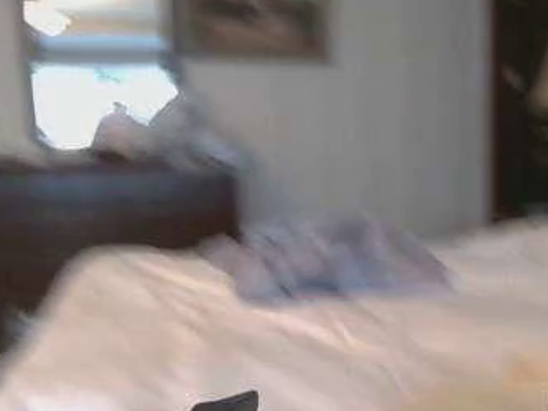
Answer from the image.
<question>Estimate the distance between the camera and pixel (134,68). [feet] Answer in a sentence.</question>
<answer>The camera is 11.4 feet from pixel (134,68).</answer>
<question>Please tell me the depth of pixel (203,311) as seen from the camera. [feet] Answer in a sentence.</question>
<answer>It's 3.5 feet away.</answer>
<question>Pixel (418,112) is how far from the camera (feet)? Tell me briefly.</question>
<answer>About 12.4 feet from the camera.</answer>
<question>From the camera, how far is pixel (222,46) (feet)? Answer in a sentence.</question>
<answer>The depth is 11.8 feet.</answer>
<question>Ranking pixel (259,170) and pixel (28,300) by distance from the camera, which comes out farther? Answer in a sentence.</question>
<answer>Pixel (259,170) is further away.</answer>
